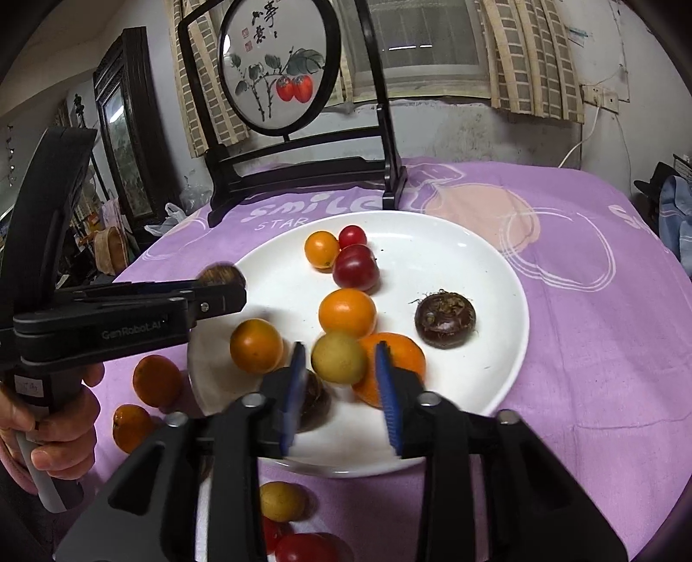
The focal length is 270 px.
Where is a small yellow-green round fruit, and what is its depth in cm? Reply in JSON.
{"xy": [340, 358], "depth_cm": 12.1}
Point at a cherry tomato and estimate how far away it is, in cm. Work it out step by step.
Pixel: (353, 237)
Edge pixels: (338, 238), (365, 233)
Apparent span = √((365 − 338)² + (238 − 233)²) = 27 px
Physical span ≈ 2.6 cm
Depth = focal length × physical span ÷ apparent span = 270 × 2.6 ÷ 27 = 26.0 cm
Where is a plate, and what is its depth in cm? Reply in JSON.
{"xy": [498, 268], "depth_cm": 18.3}
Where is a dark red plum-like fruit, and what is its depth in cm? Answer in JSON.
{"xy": [356, 267], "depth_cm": 20.7}
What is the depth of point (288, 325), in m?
0.215
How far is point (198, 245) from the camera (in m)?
0.385
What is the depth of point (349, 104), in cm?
84.6
